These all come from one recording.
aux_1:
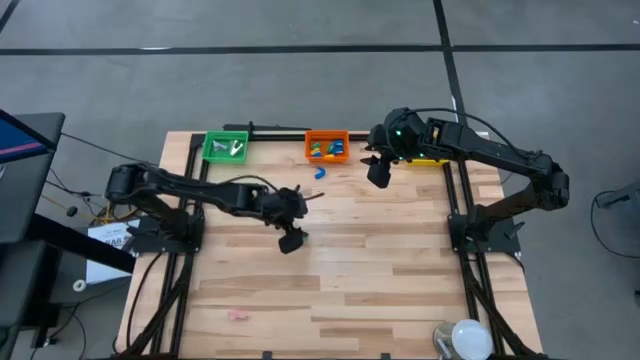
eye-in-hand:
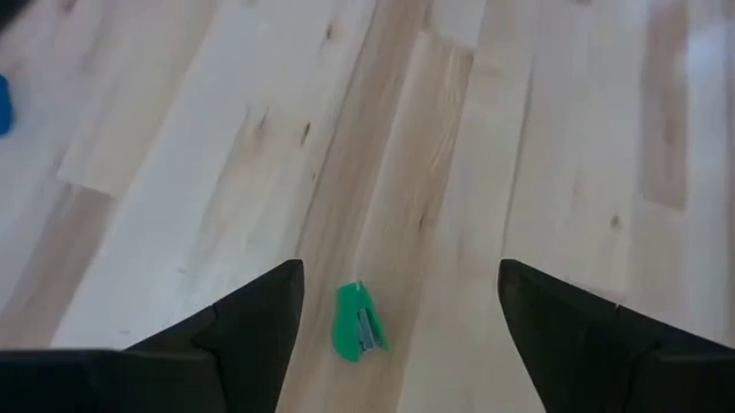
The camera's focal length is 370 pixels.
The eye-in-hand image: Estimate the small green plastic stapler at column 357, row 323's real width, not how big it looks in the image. approx. 2.4 cm
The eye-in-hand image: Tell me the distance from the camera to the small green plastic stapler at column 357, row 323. approx. 19.1 cm
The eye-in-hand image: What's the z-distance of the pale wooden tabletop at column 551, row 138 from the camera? approx. 26.1 cm
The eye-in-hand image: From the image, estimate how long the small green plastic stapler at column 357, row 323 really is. approx. 3.6 cm
